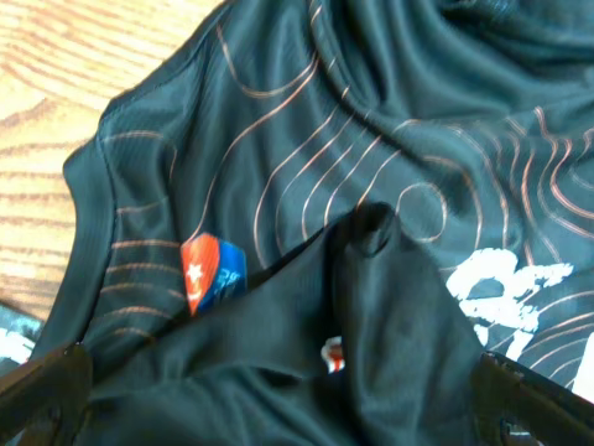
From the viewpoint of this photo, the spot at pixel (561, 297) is 18.2 centimetres away.
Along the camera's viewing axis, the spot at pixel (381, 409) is 14.6 centimetres out.
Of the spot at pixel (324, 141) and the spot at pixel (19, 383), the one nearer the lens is the spot at pixel (19, 383).
